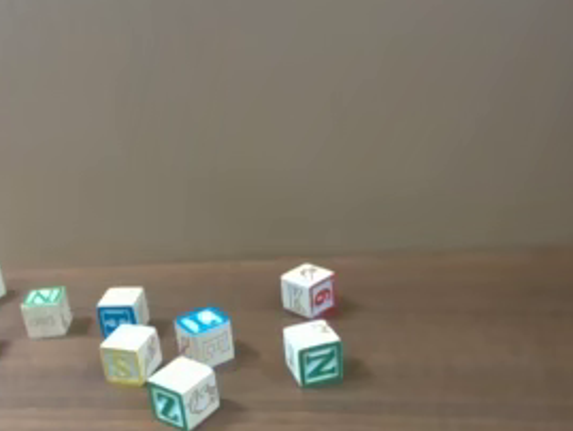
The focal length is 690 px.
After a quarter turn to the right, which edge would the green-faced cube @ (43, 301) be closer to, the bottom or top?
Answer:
top
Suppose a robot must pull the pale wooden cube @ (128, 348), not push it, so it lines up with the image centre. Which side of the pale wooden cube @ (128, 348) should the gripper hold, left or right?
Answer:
right
